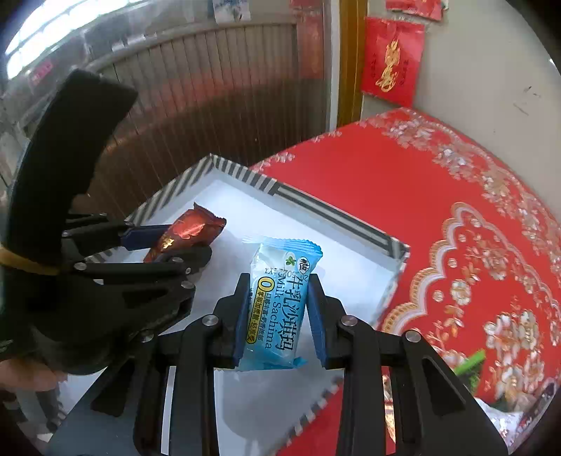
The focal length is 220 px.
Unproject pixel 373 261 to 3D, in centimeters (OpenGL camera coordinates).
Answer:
(8.1, -2.7, -16.9)

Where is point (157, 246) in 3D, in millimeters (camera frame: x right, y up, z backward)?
(-99, -14, -158)

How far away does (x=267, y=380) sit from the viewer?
12.2 cm

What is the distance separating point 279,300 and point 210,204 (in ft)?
0.51

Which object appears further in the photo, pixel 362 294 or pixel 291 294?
pixel 362 294

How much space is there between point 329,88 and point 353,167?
0.42 m

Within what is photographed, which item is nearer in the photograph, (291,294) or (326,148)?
(291,294)

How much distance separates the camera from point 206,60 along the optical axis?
30.1cm

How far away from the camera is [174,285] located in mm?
97

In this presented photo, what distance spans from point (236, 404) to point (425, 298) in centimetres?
17.1

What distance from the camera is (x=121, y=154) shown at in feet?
1.02

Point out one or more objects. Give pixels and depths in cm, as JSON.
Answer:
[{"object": "red paper hanging", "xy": [391, 60], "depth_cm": 38.1}, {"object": "red cloth", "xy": [438, 196], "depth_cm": 22.0}, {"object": "blue snack packet", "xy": [279, 305], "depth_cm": 10.5}]

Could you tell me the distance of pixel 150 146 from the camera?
0.35 m

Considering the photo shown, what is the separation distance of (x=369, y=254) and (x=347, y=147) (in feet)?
0.61

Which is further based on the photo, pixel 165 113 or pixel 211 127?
pixel 211 127

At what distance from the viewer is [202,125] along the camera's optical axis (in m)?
0.39

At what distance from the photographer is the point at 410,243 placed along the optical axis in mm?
183

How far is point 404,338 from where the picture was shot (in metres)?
0.06
